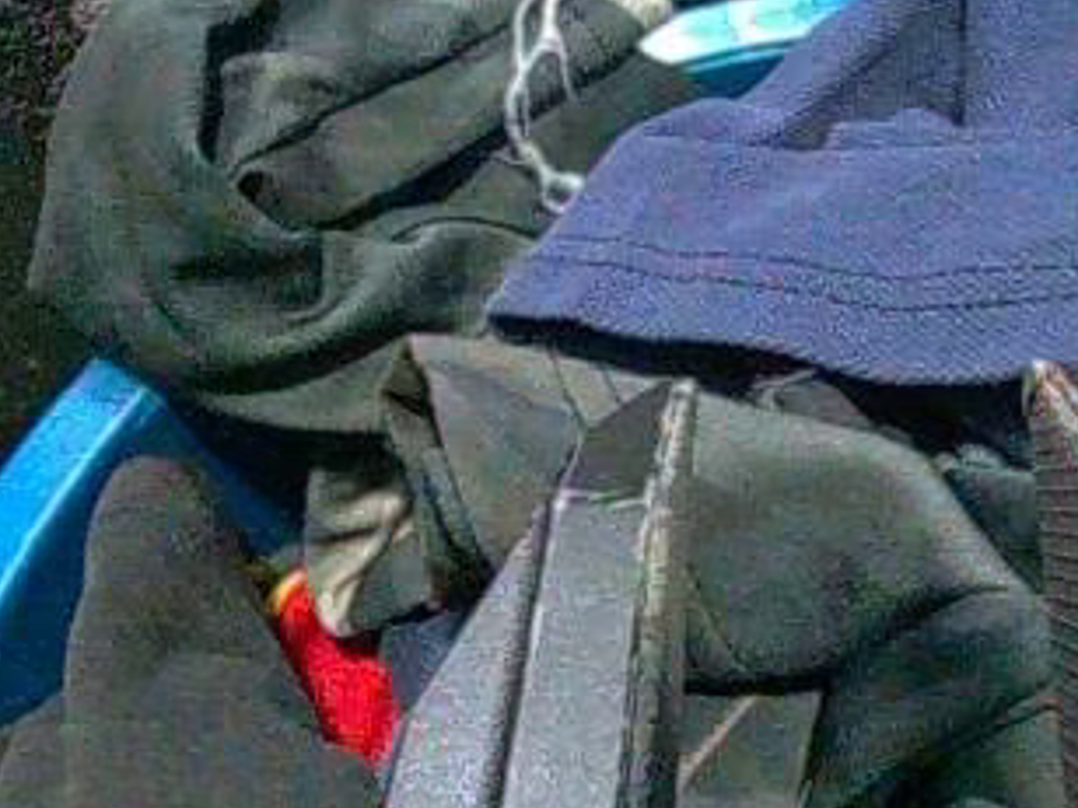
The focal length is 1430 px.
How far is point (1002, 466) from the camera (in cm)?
16.6
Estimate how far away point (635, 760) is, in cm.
7.2
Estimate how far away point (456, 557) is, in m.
0.18
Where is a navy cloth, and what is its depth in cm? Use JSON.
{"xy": [908, 211], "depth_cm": 19.5}
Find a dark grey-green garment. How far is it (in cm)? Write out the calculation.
Location: (288, 194)
Opposite edges: (81, 55), (506, 156)
Span in the image = sqrt((506 - 81)**2 + (156 - 55)**2) = 437 px
Physical span ~ 6.7 cm
Depth = focal length * physical span / span in the image = 1430 * 6.7 / 437 = 21.9 cm
